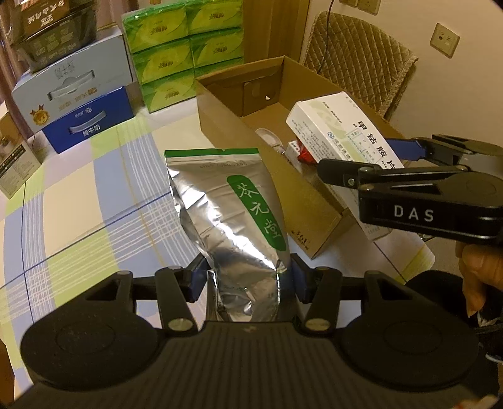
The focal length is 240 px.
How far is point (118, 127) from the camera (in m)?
0.477
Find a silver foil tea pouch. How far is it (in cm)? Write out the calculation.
Pixel: (228, 206)
Opposite edges: (194, 243), (283, 220)
Size in pixels = √((283 − 194)² + (243 − 220)²) = 92 px
Physical size ≈ 5.7 cm
Distance from the camera = focal length × physical size ÷ size in pixels = 240 × 5.7 ÷ 92 = 14.9 cm
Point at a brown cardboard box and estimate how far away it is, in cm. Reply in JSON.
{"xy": [240, 100], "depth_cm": 45.8}
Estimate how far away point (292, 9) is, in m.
0.686
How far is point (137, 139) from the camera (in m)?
0.457
